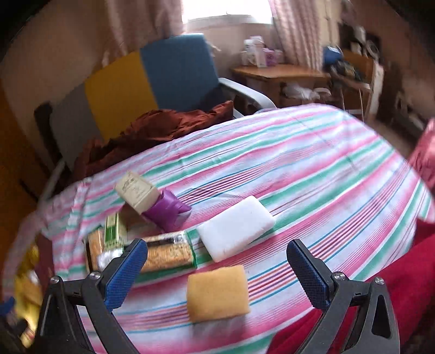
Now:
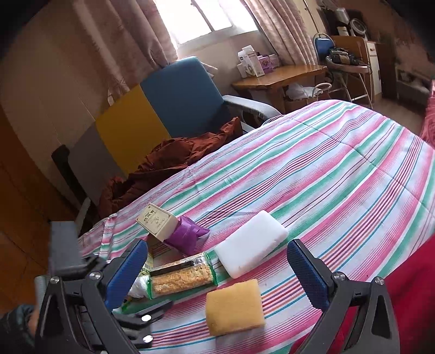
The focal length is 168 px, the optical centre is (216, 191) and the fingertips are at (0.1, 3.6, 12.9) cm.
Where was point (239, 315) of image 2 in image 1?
[223, 302]
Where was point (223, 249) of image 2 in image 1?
[206, 230]
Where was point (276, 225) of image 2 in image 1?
[264, 212]
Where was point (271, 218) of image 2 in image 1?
[259, 205]
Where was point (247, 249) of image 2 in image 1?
[233, 233]
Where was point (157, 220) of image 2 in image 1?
[137, 191]
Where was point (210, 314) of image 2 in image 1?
[191, 299]
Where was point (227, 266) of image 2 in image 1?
[210, 248]
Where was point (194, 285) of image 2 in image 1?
[173, 265]
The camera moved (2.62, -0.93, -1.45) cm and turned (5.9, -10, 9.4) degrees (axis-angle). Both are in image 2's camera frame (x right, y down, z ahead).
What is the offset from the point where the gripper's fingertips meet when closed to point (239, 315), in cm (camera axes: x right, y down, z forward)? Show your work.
In image 1: (223, 302)
Lens distortion: significant, but it mostly cancels in the depth
Without the rotation = (223, 302) rotated by (-5.9, 10, -9.4) degrees = (277, 328)
Parallax in x = 277 - 239 = 38 px
Pixels from centre = 277 - 216 = 61 px
Depth = (focal length × move right - pixels from centre × move ahead) / parallax = (168 × 2.62 - 61 × (-1.45)) / 38 = (440.16 - (-88.45)) / 38 = 528.61 / 38 = 13.9 cm
Right of the camera ≈ 2.3 cm
Down from the camera ≈ 12.9 cm
From the fingertips = (right, down, depth) - fingertips = (2.3, 12.9, 13.9) - (0.1, 3.6, 12.9) = (2.2, 9.3, 1.0) cm
Between the fingers? no
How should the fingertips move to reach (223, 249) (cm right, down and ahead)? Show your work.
In image 1: (206, 230)
Lens distortion: small
Without the rotation = (206, 230) rotated by (-5.9, 10, -9.4) degrees = (244, 248)
Parallax in x = 244 - 223 = 21 px
Pixels from centre = 244 - 216 = 28 px
Depth = (focal length × move right - pixels from centre × move ahead) / parallax = (168 × 2.62 - 28 × (-1.45)) / 21 = (440.16 - (-40.6)) / 21 = 480.76 / 21 = 22.9 cm
Right of the camera ≈ 0.9 cm
Down from the camera ≈ 8.3 cm
From the fingertips = (right, down, depth) - fingertips = (0.9, 8.3, 22.9) - (0.1, 3.6, 12.9) = (0.8, 4.7, 10.0) cm
Between the fingers? no
